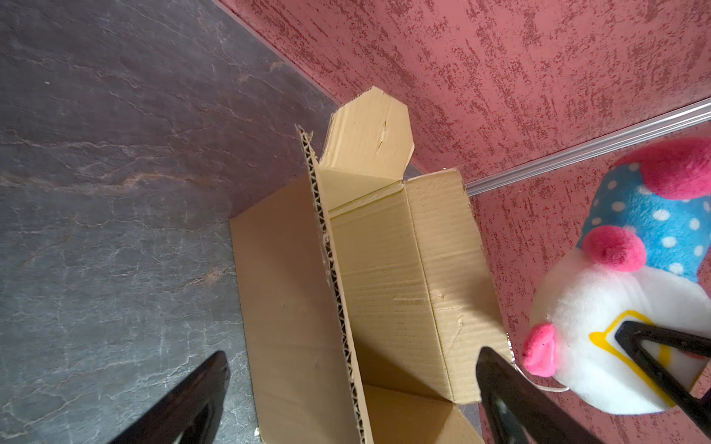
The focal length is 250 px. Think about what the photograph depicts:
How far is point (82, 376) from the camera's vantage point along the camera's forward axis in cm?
18.9

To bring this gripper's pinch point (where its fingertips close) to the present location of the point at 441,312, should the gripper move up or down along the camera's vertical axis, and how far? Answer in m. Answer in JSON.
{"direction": "down", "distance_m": 0.041}

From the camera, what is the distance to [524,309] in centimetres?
70.2

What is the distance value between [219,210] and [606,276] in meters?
0.364

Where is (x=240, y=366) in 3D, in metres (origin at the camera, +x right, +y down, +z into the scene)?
(-0.121, 0.147, 0.270)

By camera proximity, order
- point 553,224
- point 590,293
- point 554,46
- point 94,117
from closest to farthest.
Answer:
point 590,293, point 94,117, point 554,46, point 553,224

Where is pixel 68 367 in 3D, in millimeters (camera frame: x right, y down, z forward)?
(-211, 102, 185)

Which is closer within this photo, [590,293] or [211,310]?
[590,293]

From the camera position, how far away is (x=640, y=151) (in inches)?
7.58

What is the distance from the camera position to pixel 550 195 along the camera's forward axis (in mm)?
726

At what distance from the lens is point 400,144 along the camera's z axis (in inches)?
10.02

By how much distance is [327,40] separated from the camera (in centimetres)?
42.7

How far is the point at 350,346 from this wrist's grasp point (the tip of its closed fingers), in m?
0.031

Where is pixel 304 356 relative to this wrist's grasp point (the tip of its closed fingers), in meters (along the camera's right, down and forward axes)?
(-0.040, 0.055, 0.116)

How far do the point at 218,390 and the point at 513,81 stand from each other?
628 mm

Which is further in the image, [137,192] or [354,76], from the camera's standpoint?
[354,76]

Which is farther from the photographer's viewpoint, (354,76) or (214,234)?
(354,76)

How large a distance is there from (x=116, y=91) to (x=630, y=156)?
0.459m

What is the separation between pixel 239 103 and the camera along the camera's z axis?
0.343 m

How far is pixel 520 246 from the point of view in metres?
0.749

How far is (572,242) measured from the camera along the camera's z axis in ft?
2.187

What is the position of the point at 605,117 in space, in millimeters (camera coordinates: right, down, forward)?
(587, -224, 581)

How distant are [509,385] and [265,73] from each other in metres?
0.447

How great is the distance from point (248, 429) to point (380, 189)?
0.917 ft

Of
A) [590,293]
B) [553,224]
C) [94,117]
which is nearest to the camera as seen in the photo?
[590,293]

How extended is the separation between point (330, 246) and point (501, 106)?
60.1cm

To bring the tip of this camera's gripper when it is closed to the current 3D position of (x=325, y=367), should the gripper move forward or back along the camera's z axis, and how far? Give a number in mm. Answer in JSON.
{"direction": "forward", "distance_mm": 98}
